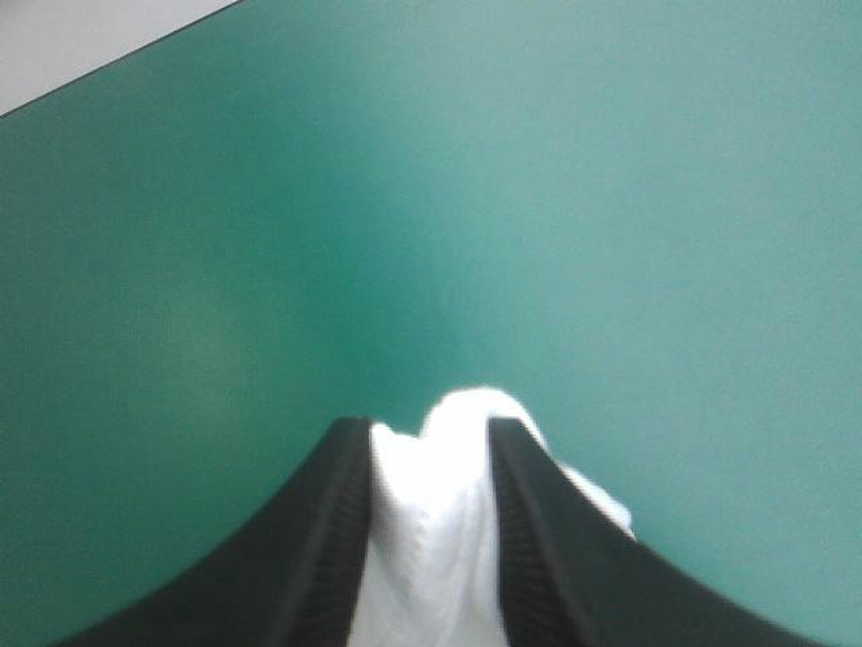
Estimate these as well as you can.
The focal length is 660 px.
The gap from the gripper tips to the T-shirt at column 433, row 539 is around 0.5in.
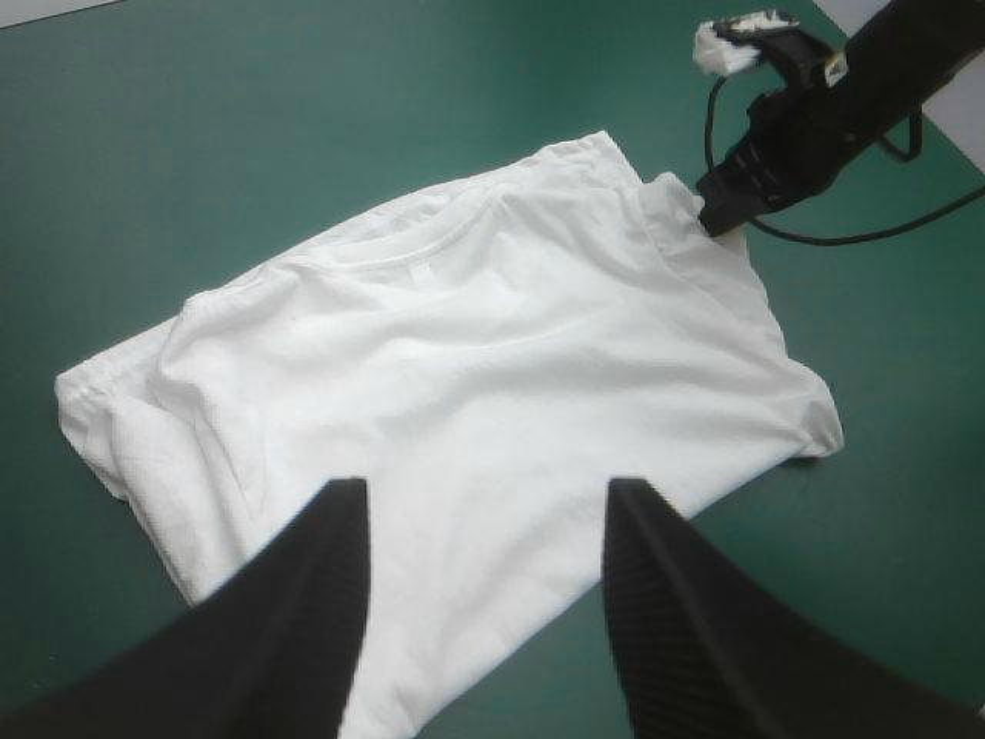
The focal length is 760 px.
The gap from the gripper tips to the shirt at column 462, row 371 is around 15.0in.
